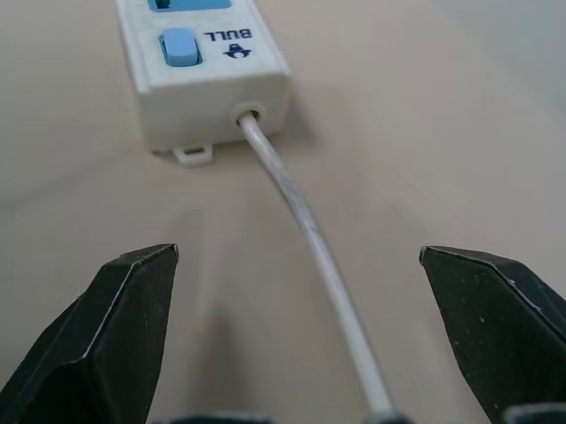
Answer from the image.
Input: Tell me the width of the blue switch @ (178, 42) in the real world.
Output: 1.3 cm
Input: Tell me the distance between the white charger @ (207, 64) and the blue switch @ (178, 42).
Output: 1.4 cm
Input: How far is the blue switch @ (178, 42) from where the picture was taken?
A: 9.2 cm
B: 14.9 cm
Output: B: 14.9 cm
